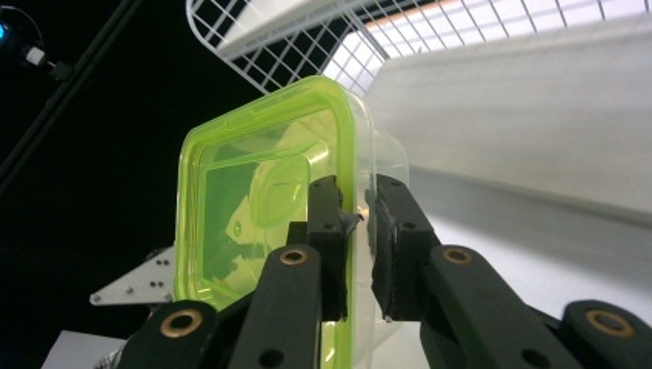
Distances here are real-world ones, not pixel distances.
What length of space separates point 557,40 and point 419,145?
143 mm

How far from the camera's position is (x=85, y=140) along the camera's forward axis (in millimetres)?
1006

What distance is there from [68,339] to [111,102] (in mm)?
807

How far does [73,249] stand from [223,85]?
72.7 cm

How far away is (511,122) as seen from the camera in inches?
10.82

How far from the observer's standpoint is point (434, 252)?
7.3cm

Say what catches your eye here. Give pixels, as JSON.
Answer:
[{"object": "wire basket", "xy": [308, 46]}, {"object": "rectangular container", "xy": [262, 191]}]

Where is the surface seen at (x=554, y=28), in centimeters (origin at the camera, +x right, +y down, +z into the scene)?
(20.0, -13.6, 29.0)

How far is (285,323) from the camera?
0.053m

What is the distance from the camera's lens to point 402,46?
1.506ft

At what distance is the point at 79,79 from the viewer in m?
0.952

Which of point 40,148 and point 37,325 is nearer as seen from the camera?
point 40,148

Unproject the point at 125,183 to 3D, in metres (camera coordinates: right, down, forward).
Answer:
(-0.660, -0.001, 1.097)

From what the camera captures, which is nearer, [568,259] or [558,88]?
[568,259]

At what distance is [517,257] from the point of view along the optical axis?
23.5 cm

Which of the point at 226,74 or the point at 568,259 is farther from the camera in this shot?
the point at 226,74

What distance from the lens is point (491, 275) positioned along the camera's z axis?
0.064 meters

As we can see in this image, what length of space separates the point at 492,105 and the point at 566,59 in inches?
2.44
